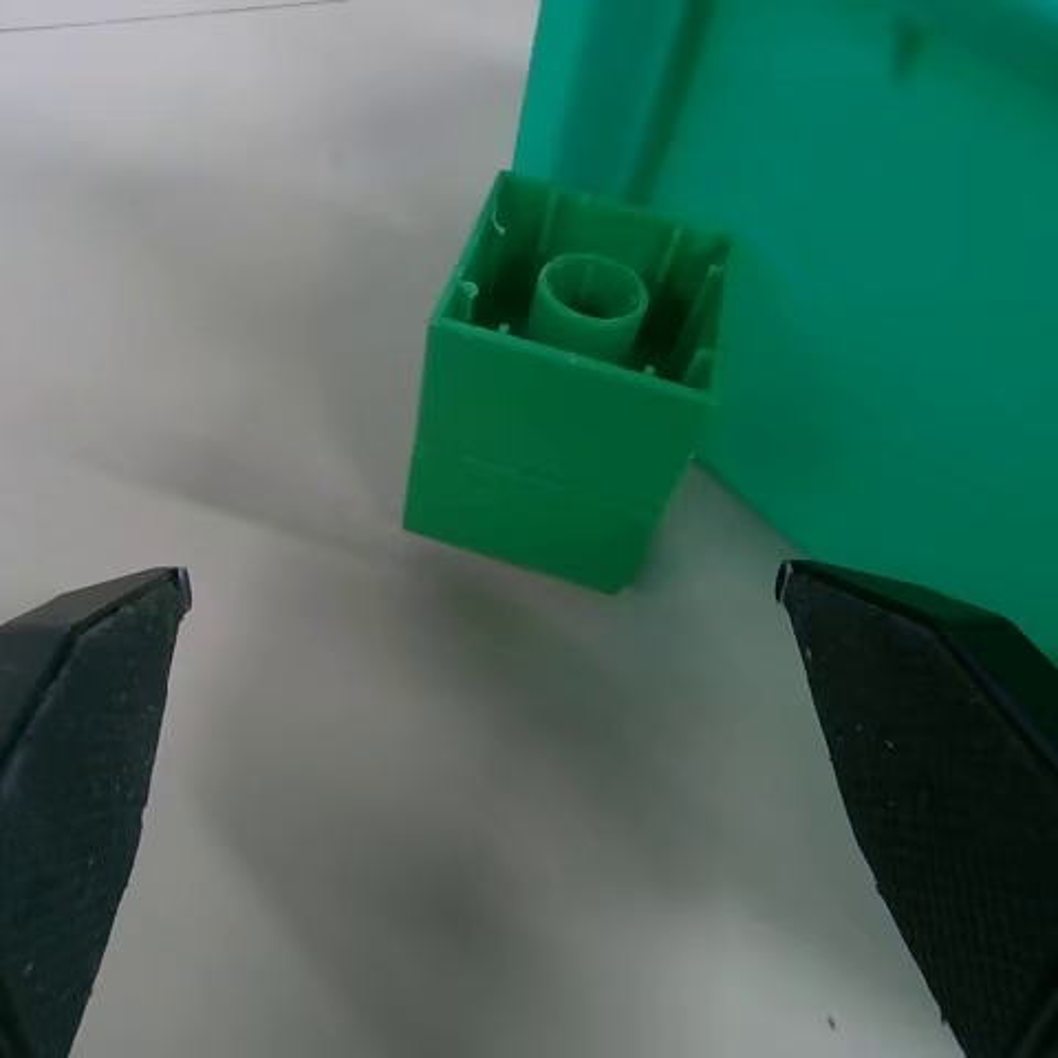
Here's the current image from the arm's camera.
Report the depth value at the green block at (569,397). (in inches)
about 4 in
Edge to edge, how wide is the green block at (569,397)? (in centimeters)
about 4 cm
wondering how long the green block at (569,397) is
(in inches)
about 2 in
